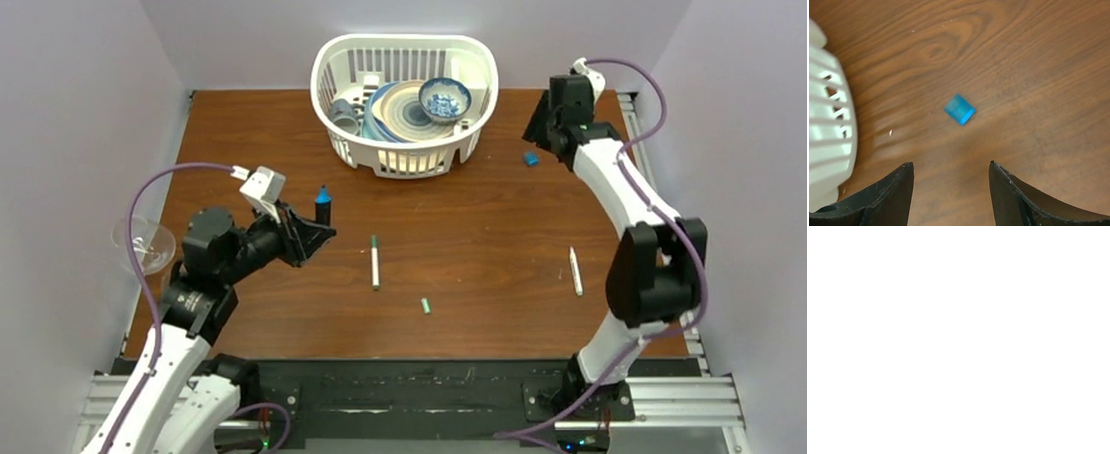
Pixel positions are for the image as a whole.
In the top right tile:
A gripper closing on the small blue cap @ column 959, row 108 needs an opening of about 3.2 centimetres.
Relative to the camera, the small blue cap @ column 959, row 108 sits at a depth of 26.6 centimetres.
